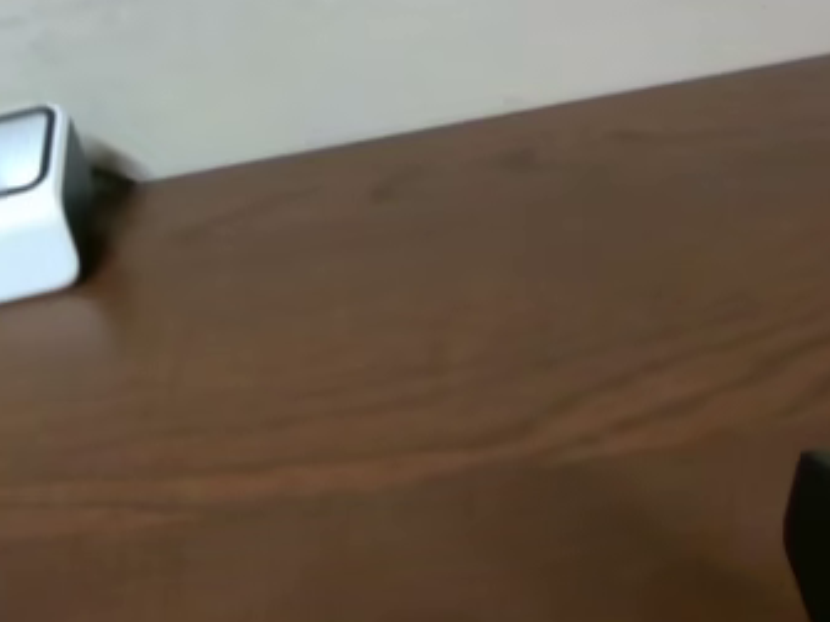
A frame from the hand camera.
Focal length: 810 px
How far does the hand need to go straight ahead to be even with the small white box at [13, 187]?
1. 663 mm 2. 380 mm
2
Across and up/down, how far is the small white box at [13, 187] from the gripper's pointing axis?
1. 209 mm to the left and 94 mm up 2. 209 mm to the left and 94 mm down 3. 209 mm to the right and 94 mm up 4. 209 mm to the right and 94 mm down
2
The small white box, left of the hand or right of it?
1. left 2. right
1
